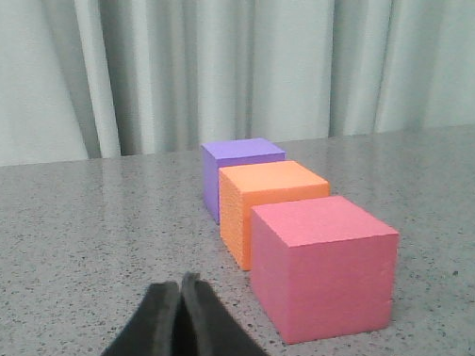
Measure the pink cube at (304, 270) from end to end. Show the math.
True size: about 8.6 cm
Opposite edges: (250, 277), (396, 259)
Apparent size = sqrt((396 - 250)^2 + (277 - 259)^2) = 147 px
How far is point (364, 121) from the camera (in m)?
0.69
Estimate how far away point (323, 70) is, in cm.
64.6
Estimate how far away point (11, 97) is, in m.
0.60
